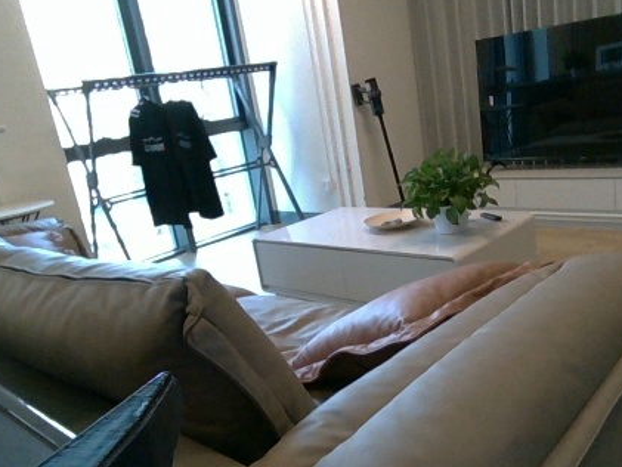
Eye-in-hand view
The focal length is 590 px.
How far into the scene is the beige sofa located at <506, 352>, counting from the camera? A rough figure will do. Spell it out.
Seventy-two centimetres
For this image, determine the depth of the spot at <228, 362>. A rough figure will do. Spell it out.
Sixty-eight centimetres
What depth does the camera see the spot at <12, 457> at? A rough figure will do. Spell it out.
Forty-three centimetres
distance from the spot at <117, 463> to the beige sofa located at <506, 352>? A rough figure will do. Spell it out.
Seventy-one centimetres
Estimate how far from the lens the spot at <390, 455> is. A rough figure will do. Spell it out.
Fifty-four centimetres
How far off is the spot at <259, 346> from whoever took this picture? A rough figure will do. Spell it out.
Seventy-four centimetres
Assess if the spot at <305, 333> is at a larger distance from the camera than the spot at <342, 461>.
Yes
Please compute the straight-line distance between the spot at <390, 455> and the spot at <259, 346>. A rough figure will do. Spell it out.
Twenty-five centimetres
